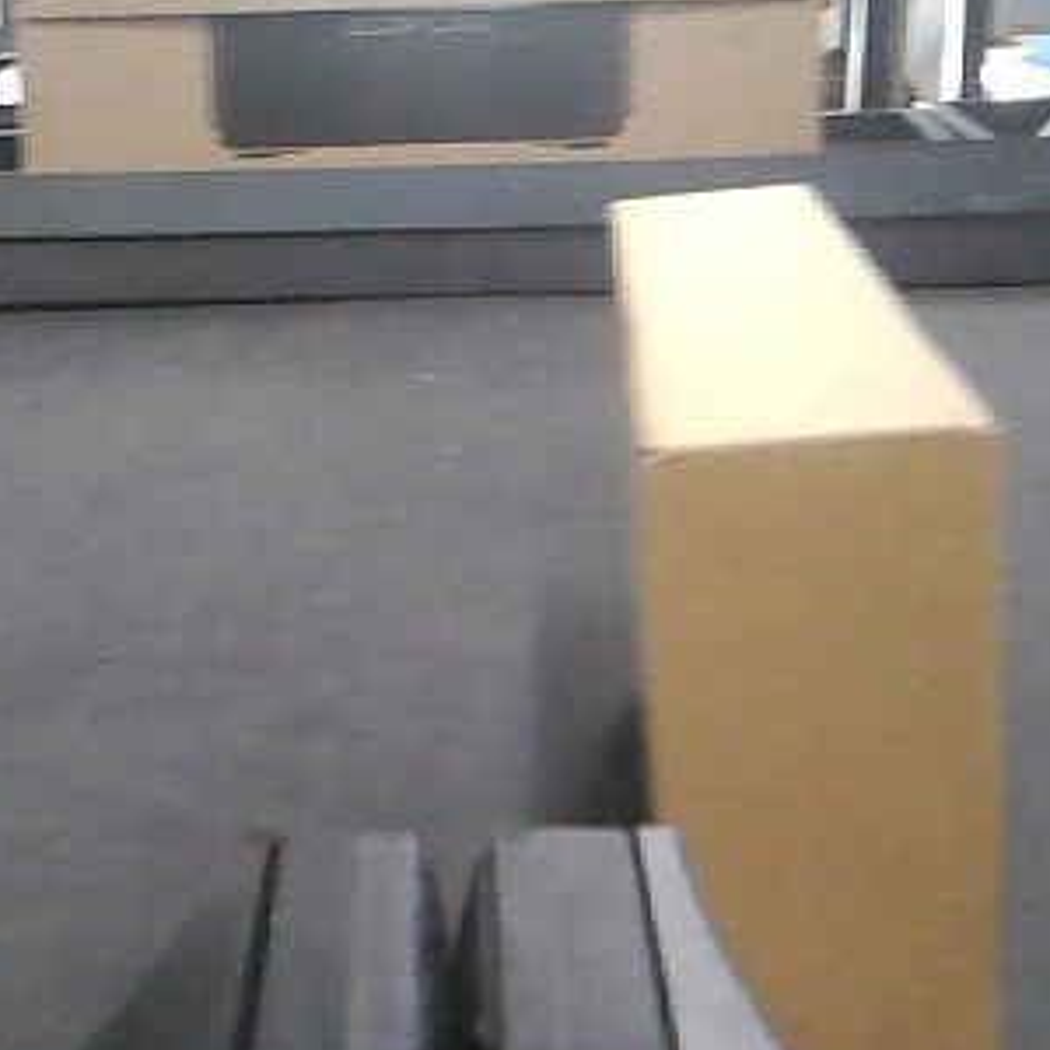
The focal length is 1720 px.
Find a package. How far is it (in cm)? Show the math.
Location: (817, 460)
Endpoints: (649, 728), (999, 704)
Apparent size = sqrt((999 - 649)^2 + (728 - 704)^2) = 351 px
True size ≈ 5.2 cm
Distance from the camera = focal length * true size / apparent size = 1720 * 5.2 / 351 = 25.5 cm
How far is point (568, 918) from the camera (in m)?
0.105
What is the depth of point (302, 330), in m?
0.938
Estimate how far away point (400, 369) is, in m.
0.849
